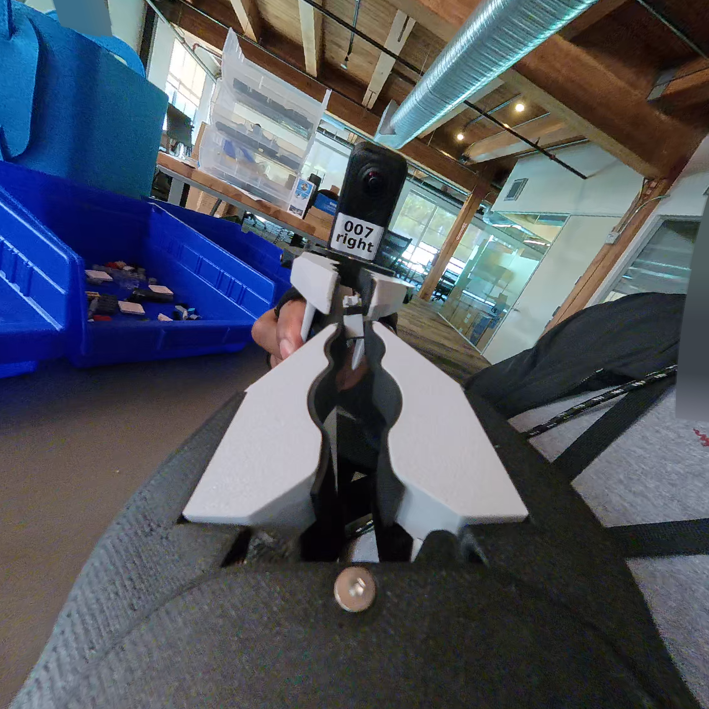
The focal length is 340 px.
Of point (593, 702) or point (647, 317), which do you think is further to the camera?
point (647, 317)

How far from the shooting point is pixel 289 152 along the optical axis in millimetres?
1499

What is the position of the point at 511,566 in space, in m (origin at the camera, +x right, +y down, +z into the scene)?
(0.026, 0.036, 0.055)

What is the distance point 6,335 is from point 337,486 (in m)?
0.268

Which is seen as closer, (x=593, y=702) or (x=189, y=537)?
(x=593, y=702)

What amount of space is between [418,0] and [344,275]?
3914 millimetres

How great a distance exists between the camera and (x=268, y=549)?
0.189ft

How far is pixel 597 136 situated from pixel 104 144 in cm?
449.9

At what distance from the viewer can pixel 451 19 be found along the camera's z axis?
292.4 cm

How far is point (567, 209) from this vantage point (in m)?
4.959

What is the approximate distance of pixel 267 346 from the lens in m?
0.255

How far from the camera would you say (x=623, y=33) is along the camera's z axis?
3039 millimetres

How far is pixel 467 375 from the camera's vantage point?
4.130 meters

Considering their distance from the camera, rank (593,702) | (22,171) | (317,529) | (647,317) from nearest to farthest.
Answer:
(593,702)
(317,529)
(647,317)
(22,171)

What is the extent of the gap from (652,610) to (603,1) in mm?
3910

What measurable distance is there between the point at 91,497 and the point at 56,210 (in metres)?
0.415

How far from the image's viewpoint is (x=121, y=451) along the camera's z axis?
24.2cm

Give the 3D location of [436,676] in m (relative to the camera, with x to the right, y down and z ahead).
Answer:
(0.010, 0.040, 0.041)

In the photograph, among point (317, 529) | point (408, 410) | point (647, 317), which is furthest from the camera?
point (647, 317)

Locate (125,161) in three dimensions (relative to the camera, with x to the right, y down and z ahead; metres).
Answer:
(-0.369, -0.309, 0.552)

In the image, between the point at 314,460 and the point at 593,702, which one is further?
the point at 314,460

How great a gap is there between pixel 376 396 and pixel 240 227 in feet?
2.378

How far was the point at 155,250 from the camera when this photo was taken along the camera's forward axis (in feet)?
1.732
